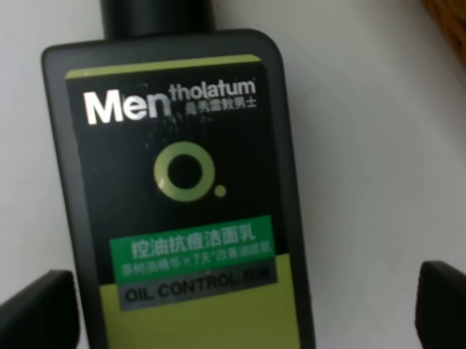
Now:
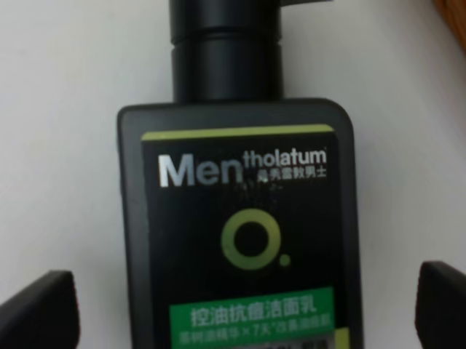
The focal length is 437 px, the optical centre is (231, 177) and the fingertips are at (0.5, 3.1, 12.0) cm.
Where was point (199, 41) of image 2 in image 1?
out of view
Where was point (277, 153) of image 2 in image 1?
[203, 85]
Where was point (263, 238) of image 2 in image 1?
[197, 170]
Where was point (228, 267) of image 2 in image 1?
[163, 199]
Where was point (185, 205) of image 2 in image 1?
[115, 141]
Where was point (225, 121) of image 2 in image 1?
[150, 53]
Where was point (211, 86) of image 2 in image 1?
[137, 21]
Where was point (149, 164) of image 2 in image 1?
[75, 102]
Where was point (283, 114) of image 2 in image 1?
[209, 46]
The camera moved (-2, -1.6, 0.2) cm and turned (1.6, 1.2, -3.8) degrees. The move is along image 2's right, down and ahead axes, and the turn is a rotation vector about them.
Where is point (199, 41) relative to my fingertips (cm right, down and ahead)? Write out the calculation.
Same point in image 1: out of view, so can't triangulate
Depth by eye ≈ 11.5 cm
Right of the camera = (x − centre x) × depth ÷ focal length = (199 − 231) × 11.5 ÷ 437 = -0.8 cm
Down from the camera = (y − centre y) × depth ÷ focal length = (41 − 177) × 11.5 ÷ 437 = -3.6 cm
Offset = (right, down, depth) − fingertips = (-0.8, -3.6, 11.5) − (0.5, 3.1, 12.0) = (-1.3, -6.7, -0.5) cm
Would the fingertips close on that exact spot? no
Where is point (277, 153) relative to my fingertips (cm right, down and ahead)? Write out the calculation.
Same point in image 1: (203, 85)
Lens distortion: small
Without the rotation = (203, 85) rotated by (-1.6, -1.2, 3.8) degrees = (200, 96)
Shift in x = 200 − 277 = -77 px
Pixels from centre = 200 − 231 = -31 px
Depth = (focal length × move right − pixels from centre × move ahead) ÷ shift = (437 × (-2) − (-31) × 0.2) ÷ (-77) = (-874 − (-6.2)) ÷ (-77) = -867.8 ÷ (-77) = 11.3 cm
Right of the camera = (x − centre x) × depth ÷ focal length = (277 − 231) × 11.3 ÷ 437 = 1.2 cm
Down from the camera = (y − centre y) × depth ÷ focal length = (153 − 177) × 11.3 ÷ 437 = -0.6 cm
Offset = (right, down, depth) − fingertips = (1.2, -0.6, 11.3) − (0.5, 3.1, 12.0) = (0.7, -3.7, -0.7) cm
Would the fingertips close on that exact spot? no
